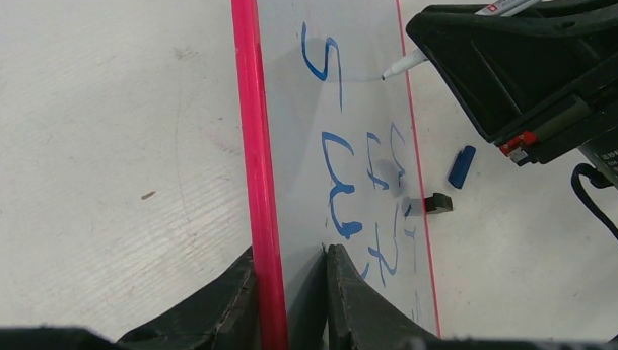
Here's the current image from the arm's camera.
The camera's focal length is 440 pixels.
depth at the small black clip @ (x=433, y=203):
39 cm
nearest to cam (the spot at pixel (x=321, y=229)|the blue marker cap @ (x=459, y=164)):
the spot at pixel (x=321, y=229)
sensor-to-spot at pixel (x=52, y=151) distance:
37 cm
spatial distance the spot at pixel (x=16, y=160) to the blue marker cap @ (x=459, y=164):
39 cm
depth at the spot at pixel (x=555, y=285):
41 cm
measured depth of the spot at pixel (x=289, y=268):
11 cm
